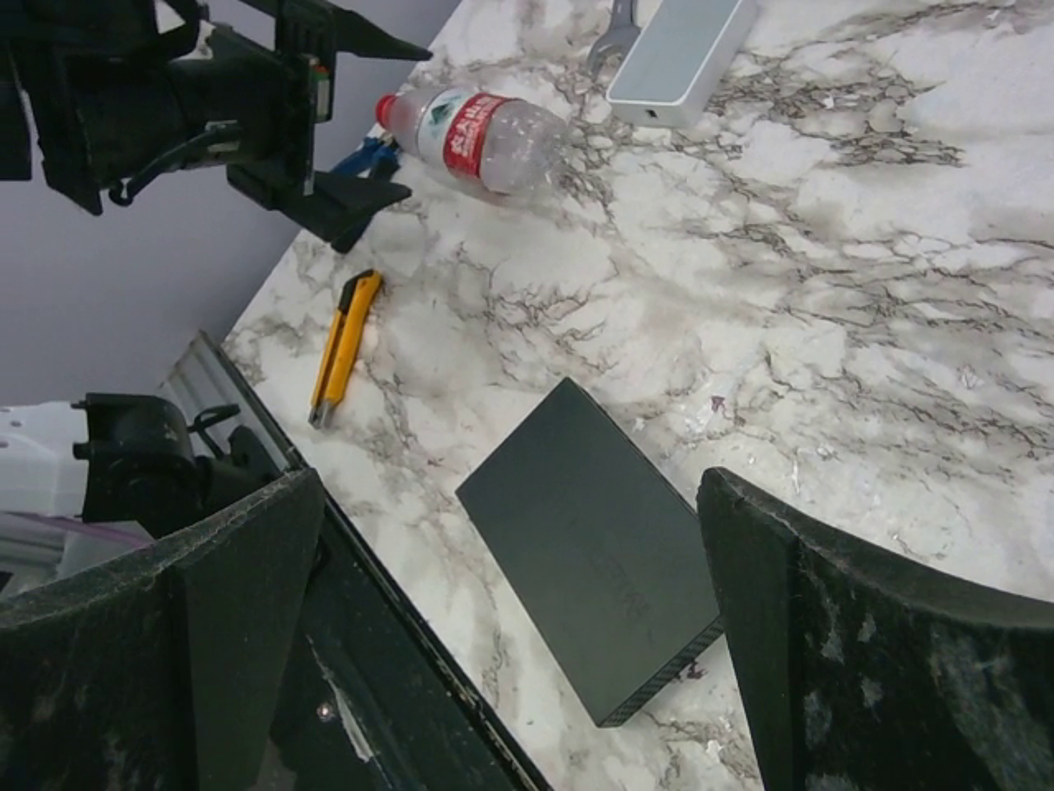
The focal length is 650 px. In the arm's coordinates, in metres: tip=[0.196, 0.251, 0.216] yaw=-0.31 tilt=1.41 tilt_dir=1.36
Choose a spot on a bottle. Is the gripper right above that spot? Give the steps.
Bottle: pixel (499, 144)
Where the gripper would land: (755, 619)
Gap right in the image ≈ -0.104 m
Gap up in the image ≈ 0.327 m
Image right, in the arm's axes = (cos(yaw), sin(yaw)) = (cos(-0.31), sin(-0.31)) = (0.952, -0.305)
Image up, in the arm's axes = (-sin(yaw), cos(yaw)) = (0.305, 0.952)
Move = gap right · image right + gap up · image up = -0.104 · (0.952, -0.305) + 0.327 · (0.305, 0.952) = (0.001, 0.343) m
Goal = tip + move = (0.196, 0.251) + (0.001, 0.343) = (0.197, 0.594) m
Distance to move = √(0.001² + 0.343²) = 0.343 m
Lined up (within 0.02 m)? 0.343 ≥ 0.02, so no
